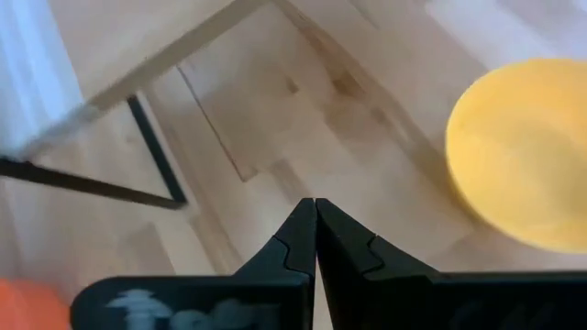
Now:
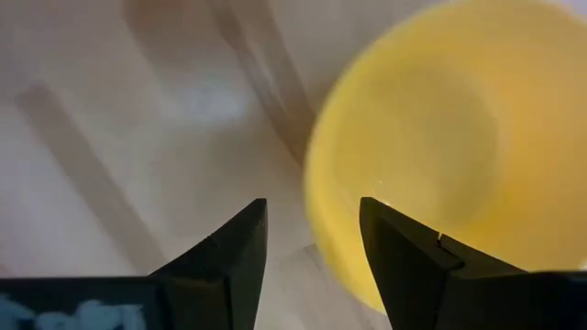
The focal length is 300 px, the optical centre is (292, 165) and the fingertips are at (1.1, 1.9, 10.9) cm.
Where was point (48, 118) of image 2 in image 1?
[286, 176]
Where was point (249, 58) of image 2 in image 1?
[392, 128]
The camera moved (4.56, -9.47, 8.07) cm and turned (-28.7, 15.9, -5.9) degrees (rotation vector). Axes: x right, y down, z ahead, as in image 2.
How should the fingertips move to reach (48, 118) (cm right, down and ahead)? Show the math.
Same point in image 1: (286, 176)
Lens distortion: small
Without the rotation = (286, 176) rotated by (28.7, -15.9, 5.9) degrees = (200, 5)
Parallax in x = 200 - 48 = 152 px
Pixels from centre = 200 - 292 = -92 px
Depth = (focal length * move right - pixels from centre * move ahead) / parallax = (300 * 4.56 - (-92) * 8.07) / 152 = (1368 - (-742.44)) / 152 = 2110.44 / 152 = 13.9 cm
Right of the camera ~ -11.5 cm
Down from the camera ~ -2.2 cm
From the fingertips = (right, down, depth) - fingertips = (-11.5, -2.2, 13.9) - (1.1, 1.9, 10.9) = (-12.6, -4.1, 3.0) cm
Is that point where the fingertips would close? no
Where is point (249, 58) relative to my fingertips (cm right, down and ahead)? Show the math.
Same point in image 1: (392, 128)
Lens distortion: small
Without the rotation = (392, 128) rotated by (28.7, -15.9, 5.9) degrees = (327, -34)
Parallax in y = -34 - 58 = -92 px
Pixels from centre = -34 - 165 = -199 px
Depth = (focal length * move down - pixels from centre * move ahead) / parallax = (300 * (-9.47) - (-199) * 8.07) / (-92) = (-2841 - (-1605.93)) / (-92) = -1235.07 / (-92) = 13.4 cm
Right of the camera = (x - centre x) * depth / focal length = (249 - 292) * 13.4 / 300 = -1.9 cm
Down from the camera = (y - centre y) * depth / focal length = (58 - 165) * 13.4 / 300 = -4.8 cm
From the fingertips = (right, down, depth) - fingertips = (-1.9, -4.8, 13.4) - (1.1, 1.9, 10.9) = (-3.0, -6.7, 2.5) cm
Is that point where the fingertips would close? no
